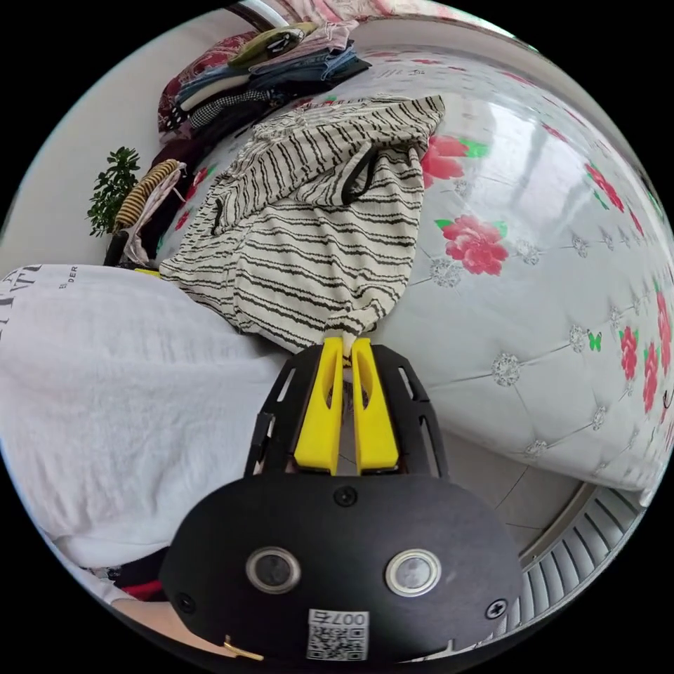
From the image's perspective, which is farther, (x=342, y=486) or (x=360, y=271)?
(x=360, y=271)

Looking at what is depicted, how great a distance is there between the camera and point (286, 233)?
0.317 metres

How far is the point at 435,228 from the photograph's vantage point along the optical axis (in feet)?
0.796

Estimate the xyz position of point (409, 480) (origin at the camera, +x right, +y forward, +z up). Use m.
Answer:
(0.020, 0.047, -0.039)

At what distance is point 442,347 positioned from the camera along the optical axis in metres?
0.230

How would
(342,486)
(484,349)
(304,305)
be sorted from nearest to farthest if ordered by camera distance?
(342,486) → (484,349) → (304,305)

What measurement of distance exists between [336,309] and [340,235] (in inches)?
4.87

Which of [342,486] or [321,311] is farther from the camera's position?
[321,311]

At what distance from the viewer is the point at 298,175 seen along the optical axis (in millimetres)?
316

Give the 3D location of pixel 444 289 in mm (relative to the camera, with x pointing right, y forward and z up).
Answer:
(139, 234, 71)

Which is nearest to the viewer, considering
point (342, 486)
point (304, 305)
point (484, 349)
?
point (342, 486)

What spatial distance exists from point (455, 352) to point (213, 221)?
64.6cm

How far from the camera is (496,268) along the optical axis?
0.211 metres

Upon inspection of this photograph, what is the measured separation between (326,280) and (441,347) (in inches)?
7.20

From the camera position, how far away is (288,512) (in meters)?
0.041

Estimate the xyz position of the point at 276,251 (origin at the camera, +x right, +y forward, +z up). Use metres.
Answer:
(-0.113, 0.323, 0.165)

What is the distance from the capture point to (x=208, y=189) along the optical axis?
50.9cm

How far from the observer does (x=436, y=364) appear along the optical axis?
23.1 centimetres

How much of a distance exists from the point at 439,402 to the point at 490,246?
23.2 centimetres

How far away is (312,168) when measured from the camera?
0.989 ft

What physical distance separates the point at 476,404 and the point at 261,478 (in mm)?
257

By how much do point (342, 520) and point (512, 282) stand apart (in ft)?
1.038

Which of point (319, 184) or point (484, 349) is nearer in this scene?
point (484, 349)
